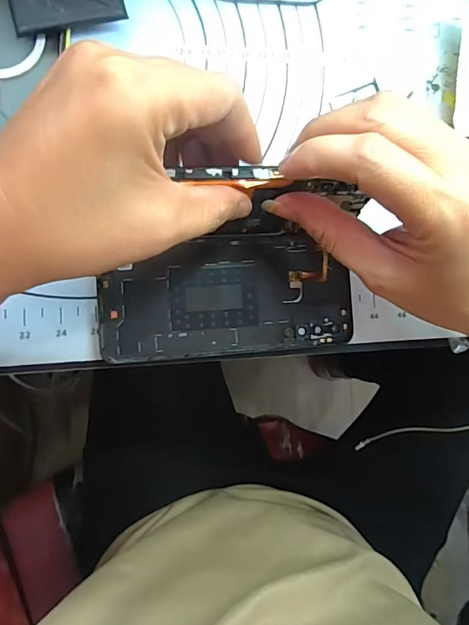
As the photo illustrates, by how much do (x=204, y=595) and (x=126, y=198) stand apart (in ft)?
0.928

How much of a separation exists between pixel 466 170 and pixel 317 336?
14.1cm

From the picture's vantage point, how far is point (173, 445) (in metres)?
0.525

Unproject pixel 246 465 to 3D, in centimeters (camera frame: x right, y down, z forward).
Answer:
(1.8, 20.9, 60.5)

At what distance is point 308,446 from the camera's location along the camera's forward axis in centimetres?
63.9

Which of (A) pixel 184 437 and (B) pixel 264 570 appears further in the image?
(A) pixel 184 437

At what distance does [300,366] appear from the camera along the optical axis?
3.374 ft

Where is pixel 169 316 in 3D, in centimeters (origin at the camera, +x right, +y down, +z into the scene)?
(-4.0, 0.2, 27.0)

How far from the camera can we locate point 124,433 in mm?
507

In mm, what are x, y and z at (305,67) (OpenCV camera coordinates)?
(47, -163, 273)

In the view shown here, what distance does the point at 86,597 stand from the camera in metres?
0.292

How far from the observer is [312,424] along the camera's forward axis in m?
1.025

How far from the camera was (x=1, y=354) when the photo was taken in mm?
261

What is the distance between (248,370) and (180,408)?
18.65 inches

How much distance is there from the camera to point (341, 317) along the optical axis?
281mm

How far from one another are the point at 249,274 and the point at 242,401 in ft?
2.464

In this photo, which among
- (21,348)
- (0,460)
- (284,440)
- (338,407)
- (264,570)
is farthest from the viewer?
(338,407)

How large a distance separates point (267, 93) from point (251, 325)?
15.1cm

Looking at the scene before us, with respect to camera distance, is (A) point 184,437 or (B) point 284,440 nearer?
(A) point 184,437

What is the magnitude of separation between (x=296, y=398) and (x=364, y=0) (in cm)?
85.4

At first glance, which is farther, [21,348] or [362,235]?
[21,348]

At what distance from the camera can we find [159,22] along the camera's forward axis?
0.262m

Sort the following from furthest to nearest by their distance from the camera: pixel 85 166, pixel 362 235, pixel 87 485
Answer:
1. pixel 87 485
2. pixel 362 235
3. pixel 85 166
